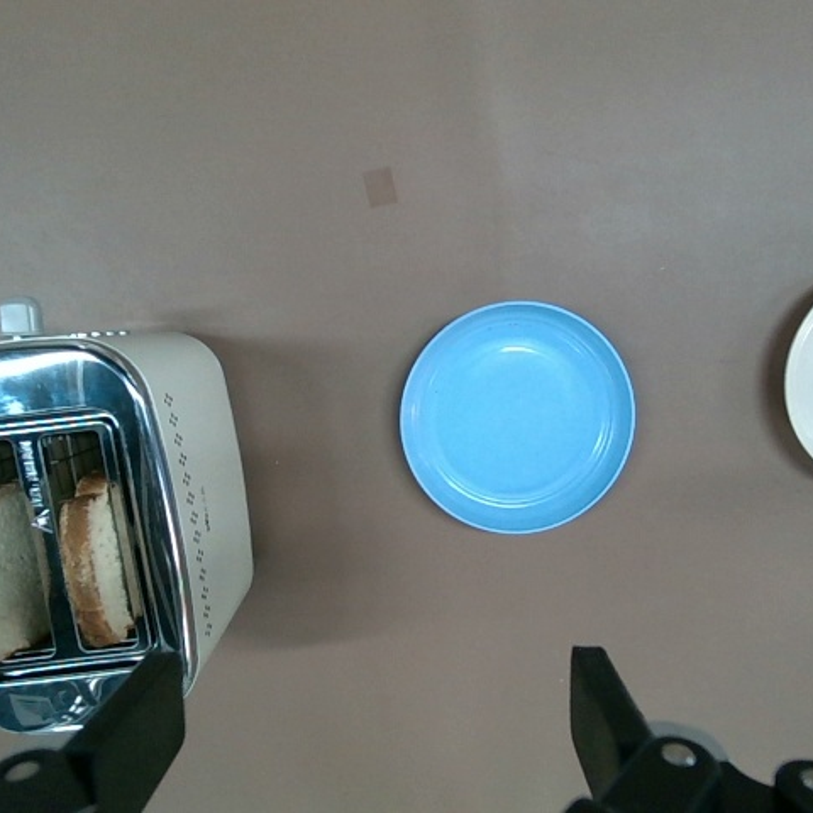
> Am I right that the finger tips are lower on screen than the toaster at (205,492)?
yes
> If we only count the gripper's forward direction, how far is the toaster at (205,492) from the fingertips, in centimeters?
29.6
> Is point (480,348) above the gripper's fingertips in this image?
yes
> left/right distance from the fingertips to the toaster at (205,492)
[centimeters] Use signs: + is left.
14.2
